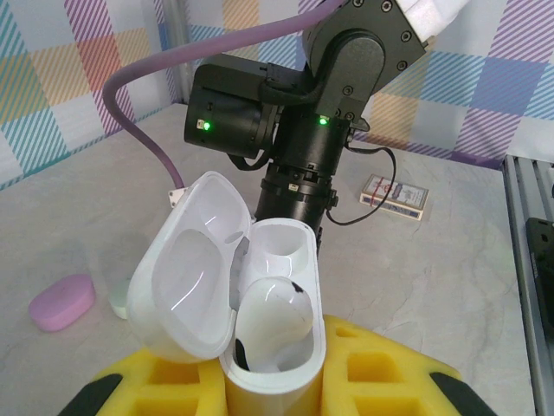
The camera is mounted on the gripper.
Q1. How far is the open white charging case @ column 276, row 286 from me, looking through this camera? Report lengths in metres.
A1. About 0.065 metres.

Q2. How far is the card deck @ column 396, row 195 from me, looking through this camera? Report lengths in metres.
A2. About 0.491 metres.

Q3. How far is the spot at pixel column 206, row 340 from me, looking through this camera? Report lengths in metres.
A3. About 0.062 metres.

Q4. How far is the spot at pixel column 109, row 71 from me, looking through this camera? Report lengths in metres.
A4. About 0.673 metres.

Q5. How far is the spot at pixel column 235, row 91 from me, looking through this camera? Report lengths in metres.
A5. About 0.240 metres.

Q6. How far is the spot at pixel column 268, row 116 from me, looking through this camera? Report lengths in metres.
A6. About 0.248 metres.

